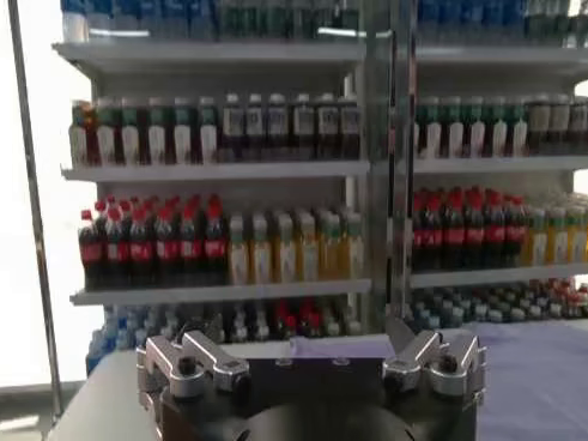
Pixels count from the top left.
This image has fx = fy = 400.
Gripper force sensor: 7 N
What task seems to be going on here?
The robot seems to be facing shelves of bottled drinks, perhaps to pick one or restock them, though its gripper isn't holding any yet.
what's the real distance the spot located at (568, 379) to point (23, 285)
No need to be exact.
about 1307 millimeters
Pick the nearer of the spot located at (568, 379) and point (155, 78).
the spot located at (568, 379)
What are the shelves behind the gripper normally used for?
They are used to store and display goods such as bottled drinks.
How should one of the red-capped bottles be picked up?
Grip it gently and keep upright
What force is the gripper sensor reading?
The gripper force sensor reads 7 N.
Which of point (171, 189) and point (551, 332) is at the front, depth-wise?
point (551, 332)
